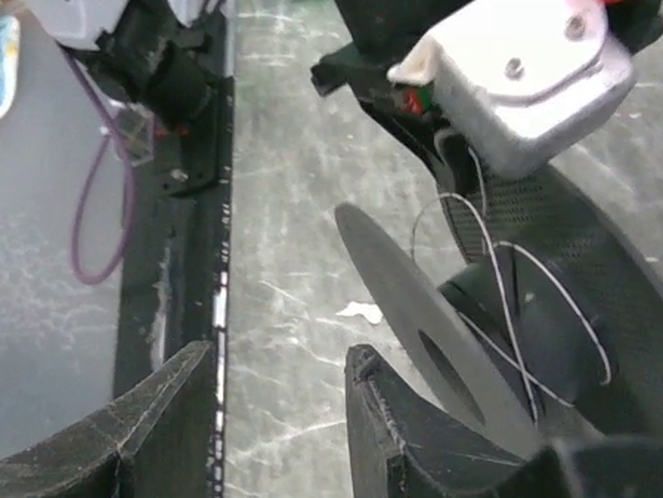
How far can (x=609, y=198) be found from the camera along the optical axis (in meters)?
0.425

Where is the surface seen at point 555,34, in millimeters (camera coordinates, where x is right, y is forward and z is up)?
(60, 176, 57)

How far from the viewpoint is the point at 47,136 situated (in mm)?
729

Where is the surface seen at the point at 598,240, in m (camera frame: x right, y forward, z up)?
(0.101, 0.248, 0.003)

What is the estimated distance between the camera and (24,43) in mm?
823

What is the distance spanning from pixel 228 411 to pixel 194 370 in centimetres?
39.4

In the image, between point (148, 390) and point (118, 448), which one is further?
point (148, 390)

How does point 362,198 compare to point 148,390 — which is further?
point 362,198

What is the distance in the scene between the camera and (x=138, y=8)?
508 mm

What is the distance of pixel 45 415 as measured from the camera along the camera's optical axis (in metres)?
0.582

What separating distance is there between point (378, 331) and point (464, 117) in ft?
0.940

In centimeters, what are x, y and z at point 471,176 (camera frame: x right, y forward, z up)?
(6.8, 31.6, 3.5)

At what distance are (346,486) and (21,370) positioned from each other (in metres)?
0.370

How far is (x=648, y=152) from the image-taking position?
0.424 meters

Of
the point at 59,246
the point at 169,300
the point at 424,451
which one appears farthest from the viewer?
the point at 59,246

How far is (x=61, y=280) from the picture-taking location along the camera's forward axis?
635 millimetres

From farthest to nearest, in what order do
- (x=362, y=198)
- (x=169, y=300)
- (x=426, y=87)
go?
(x=169, y=300)
(x=362, y=198)
(x=426, y=87)

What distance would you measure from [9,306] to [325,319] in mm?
378

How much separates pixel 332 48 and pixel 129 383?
0.346m

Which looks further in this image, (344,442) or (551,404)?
(344,442)

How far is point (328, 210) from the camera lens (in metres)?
0.521

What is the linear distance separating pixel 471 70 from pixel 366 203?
330 mm

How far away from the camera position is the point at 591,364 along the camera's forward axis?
0.886 ft
